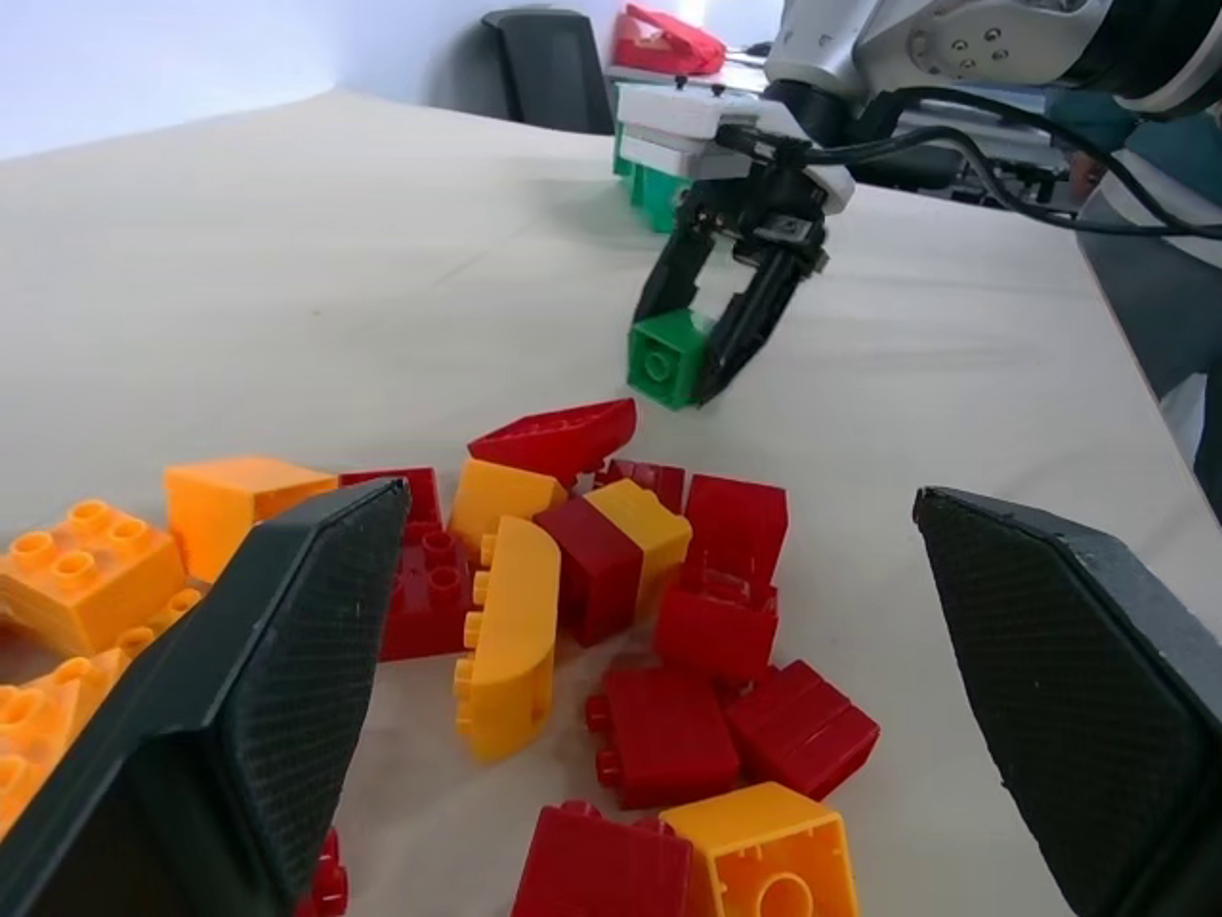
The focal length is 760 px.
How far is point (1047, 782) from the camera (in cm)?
7.3
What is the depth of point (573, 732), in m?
0.202
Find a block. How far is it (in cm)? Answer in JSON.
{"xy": [671, 356], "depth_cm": 32.2}
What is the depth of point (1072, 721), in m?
0.069
